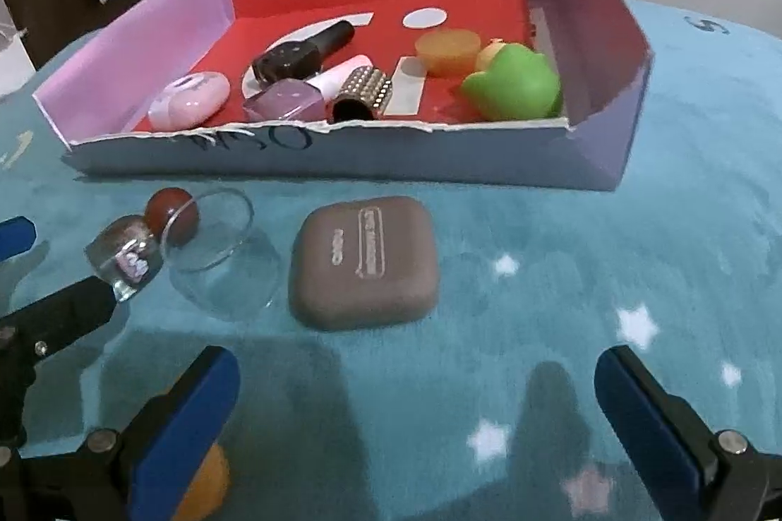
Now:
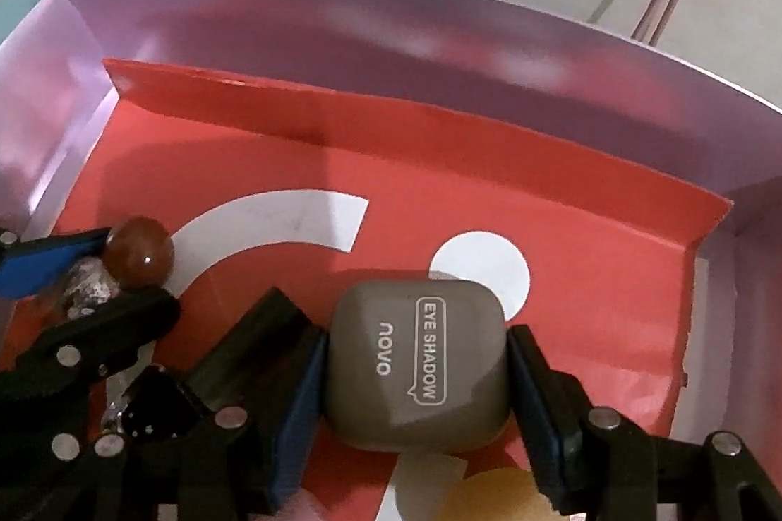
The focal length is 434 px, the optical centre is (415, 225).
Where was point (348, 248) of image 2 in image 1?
[367, 23]
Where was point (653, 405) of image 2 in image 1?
[521, 34]
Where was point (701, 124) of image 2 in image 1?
out of view
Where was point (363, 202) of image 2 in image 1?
[371, 13]
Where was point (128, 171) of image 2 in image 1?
[248, 34]
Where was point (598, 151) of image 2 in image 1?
out of view
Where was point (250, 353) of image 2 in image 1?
[329, 34]
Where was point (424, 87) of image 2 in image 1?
out of view
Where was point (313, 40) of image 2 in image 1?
out of view
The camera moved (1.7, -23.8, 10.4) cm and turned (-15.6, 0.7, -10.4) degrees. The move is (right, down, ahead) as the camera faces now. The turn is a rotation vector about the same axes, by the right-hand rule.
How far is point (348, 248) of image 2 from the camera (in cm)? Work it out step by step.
In image 1: (367, 23)
Lens distortion: too large to triangulate
Depth ≈ 14.3 cm
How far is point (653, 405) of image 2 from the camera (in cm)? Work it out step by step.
In image 1: (521, 34)
Lens distortion: too large to triangulate
Depth ≈ 11.8 cm
